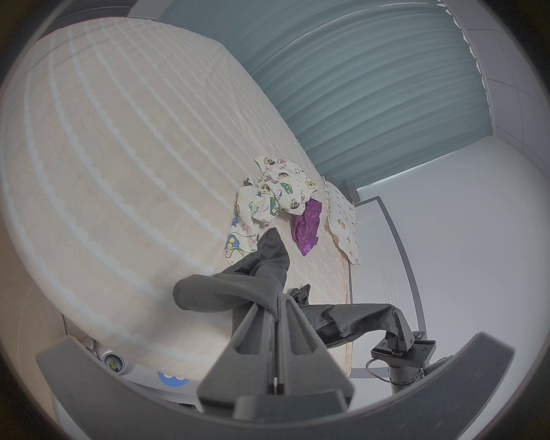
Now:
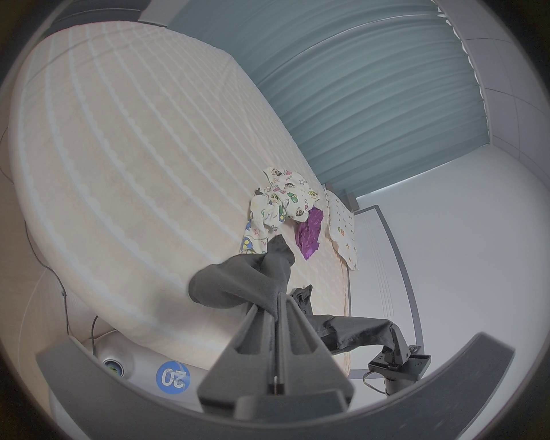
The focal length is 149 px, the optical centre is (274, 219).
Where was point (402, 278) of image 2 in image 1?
[406, 272]
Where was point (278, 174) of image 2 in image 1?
[271, 162]
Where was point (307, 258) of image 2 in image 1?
[304, 254]
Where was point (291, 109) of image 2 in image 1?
[288, 97]
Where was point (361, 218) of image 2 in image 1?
[362, 209]
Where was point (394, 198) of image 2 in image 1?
[396, 189]
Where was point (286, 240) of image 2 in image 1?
[281, 235]
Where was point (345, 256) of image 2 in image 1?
[346, 250]
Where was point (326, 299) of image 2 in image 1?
[325, 297]
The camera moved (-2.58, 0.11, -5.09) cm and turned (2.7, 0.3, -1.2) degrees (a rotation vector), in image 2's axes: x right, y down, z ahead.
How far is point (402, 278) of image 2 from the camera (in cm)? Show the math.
Match in image 1: (406, 272)
Lens distortion: too large to triangulate
Depth ≈ 76.8 cm
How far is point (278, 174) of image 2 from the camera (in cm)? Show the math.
Match in image 1: (271, 162)
Lens distortion: small
Corrected for the turn = (271, 162) rotated by (-2.7, -0.3, 1.2) degrees = (271, 170)
Parallax in x = 271 - 278 = -7 px, too small to triangulate
Depth ≈ 58.5 cm
